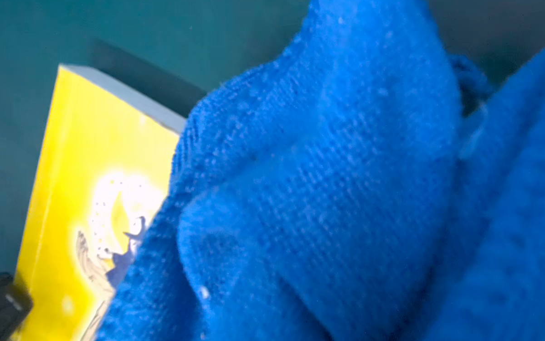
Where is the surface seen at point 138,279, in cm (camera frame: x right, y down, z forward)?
(-3.3, 2.6, 8.3)

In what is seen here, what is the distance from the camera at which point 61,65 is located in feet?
0.45

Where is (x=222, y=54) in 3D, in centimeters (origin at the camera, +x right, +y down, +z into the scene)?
(-1.6, -3.7, 11.3)

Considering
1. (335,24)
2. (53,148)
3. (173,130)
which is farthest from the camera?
(53,148)

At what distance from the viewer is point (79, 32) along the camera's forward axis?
0.13m

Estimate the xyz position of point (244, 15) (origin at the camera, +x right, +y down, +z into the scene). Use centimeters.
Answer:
(-0.8, -4.8, 10.8)

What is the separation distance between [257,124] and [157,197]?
59 mm

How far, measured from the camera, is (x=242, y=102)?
0.08 m

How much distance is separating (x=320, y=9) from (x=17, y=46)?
135 mm

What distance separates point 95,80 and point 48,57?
30 millimetres

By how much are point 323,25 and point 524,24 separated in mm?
60

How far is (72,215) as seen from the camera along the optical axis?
0.14 meters

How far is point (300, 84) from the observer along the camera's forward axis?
75 mm

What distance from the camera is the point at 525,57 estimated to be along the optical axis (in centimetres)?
7.8

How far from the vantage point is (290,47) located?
0.08 m

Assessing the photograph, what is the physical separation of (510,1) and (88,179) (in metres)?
0.15

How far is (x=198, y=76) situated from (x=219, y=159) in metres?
0.05

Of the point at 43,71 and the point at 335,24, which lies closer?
the point at 335,24

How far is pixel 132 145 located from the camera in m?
0.12

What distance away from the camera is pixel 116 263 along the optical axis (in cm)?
13.1

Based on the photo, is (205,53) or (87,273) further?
(87,273)

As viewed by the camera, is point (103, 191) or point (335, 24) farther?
point (103, 191)

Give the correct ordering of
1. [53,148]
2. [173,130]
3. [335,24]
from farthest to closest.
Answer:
1. [53,148]
2. [173,130]
3. [335,24]
